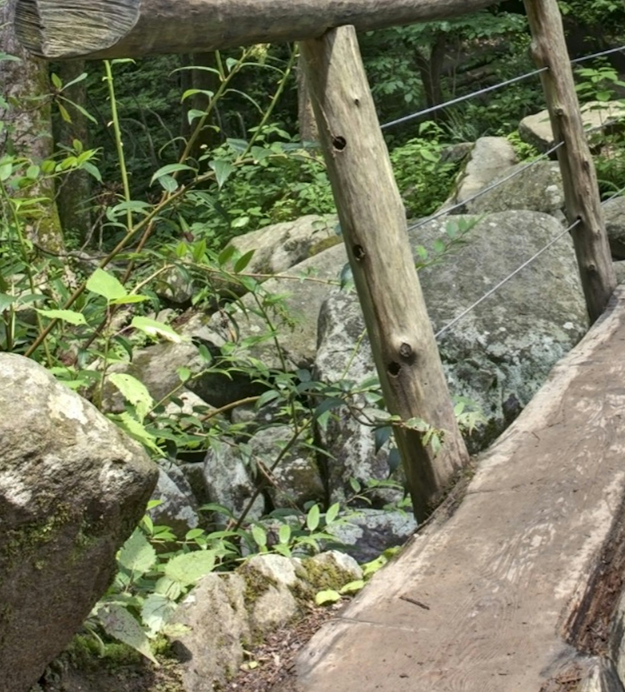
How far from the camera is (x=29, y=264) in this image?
3.09 metres

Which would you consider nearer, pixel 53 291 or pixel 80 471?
pixel 80 471

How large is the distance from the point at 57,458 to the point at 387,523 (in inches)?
75.3

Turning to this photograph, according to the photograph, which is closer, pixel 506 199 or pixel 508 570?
pixel 508 570

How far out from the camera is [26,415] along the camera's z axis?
7.73ft

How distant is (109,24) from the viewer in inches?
92.0

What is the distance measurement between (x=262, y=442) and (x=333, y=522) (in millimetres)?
1969

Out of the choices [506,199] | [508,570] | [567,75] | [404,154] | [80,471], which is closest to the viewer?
[80,471]

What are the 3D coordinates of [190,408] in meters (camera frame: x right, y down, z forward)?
(-0.33, 0.17, 3.89)

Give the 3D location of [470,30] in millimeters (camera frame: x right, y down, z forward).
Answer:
(1584, -3184, 13587)

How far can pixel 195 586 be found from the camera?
3012mm

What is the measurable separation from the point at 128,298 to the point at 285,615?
78 cm

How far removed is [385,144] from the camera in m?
3.62

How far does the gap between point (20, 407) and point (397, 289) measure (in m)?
1.13

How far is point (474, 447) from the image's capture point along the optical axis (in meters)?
5.01

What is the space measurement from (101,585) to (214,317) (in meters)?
3.68

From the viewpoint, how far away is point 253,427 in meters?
4.39

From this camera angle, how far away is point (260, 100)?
44.1 ft

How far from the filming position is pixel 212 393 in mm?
6403

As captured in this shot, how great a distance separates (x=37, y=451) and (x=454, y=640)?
88 cm

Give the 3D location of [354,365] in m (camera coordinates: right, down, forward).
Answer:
(0.16, 0.07, 5.37)

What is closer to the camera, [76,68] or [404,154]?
[76,68]

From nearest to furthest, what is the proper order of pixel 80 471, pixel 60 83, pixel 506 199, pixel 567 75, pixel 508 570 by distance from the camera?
pixel 80 471 < pixel 508 570 < pixel 60 83 < pixel 567 75 < pixel 506 199
